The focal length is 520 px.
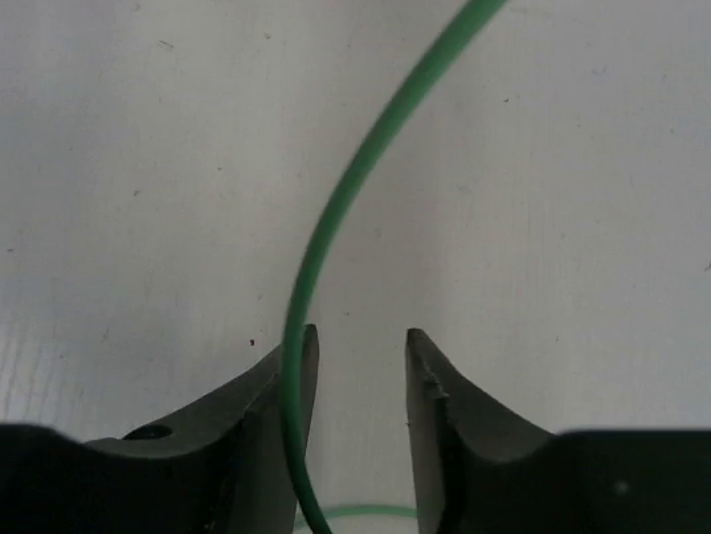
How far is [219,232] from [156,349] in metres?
0.053

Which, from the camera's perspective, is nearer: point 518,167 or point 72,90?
point 72,90

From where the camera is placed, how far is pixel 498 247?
0.263 metres

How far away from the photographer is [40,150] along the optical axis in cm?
20.4

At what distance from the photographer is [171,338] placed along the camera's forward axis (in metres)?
0.206

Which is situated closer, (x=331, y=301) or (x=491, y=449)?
(x=491, y=449)

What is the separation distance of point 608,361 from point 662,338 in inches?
1.73

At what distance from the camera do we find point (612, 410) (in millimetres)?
268

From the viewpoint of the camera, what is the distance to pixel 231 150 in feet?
0.746

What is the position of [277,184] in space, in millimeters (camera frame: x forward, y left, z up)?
(231, 34, 36)

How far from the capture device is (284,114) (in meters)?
0.238

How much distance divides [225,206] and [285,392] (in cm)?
13.0

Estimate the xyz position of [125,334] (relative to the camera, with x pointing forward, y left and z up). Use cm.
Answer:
(20.1, 8.8, -2.6)

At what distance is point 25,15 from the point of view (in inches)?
8.30

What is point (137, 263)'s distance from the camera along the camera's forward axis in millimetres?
207

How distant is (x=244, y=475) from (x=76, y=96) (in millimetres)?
192

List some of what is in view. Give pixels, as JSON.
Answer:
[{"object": "thin green cable", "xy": [355, 183]}]

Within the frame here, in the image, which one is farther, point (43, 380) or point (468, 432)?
point (43, 380)
